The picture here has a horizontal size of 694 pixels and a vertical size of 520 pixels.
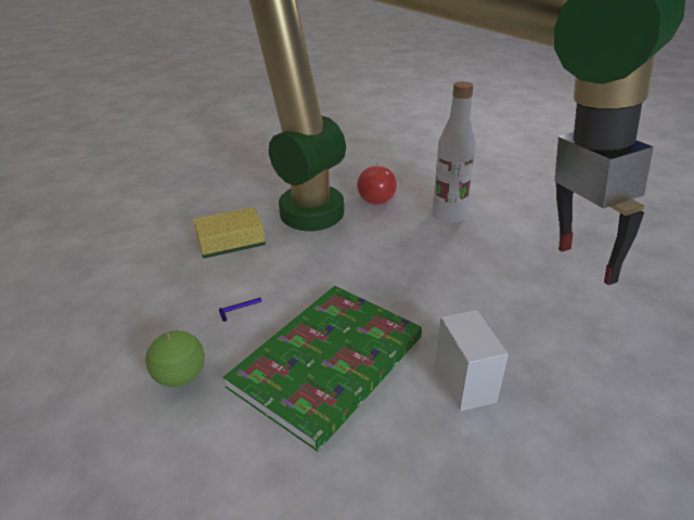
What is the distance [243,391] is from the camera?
586mm

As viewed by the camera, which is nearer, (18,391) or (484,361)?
(484,361)

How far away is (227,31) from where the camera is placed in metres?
2.108

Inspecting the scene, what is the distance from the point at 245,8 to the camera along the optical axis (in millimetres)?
2510

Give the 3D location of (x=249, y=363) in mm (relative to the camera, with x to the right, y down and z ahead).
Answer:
(-117, 125, 620)

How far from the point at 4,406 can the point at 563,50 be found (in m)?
0.713

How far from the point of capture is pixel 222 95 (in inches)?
57.78

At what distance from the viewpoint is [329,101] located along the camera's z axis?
1413mm

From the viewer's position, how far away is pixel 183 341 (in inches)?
23.42

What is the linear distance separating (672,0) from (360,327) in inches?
18.37

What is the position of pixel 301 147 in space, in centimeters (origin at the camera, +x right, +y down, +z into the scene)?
(-6.9, -17.3, 79.4)

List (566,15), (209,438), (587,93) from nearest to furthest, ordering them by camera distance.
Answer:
1. (566,15)
2. (587,93)
3. (209,438)

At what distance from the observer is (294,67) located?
0.765m

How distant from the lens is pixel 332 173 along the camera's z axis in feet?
3.478

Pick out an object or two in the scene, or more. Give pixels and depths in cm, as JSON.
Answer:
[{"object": "book", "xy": [323, 364], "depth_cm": 61.6}, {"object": "sponge", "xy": [229, 232], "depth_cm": 81.8}, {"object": "box", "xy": [470, 360], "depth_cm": 53.5}, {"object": "bottle", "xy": [454, 158], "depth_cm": 82.8}]

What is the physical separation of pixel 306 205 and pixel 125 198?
37.6 cm

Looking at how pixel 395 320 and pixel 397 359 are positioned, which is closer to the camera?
pixel 397 359

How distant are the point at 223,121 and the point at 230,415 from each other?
914mm
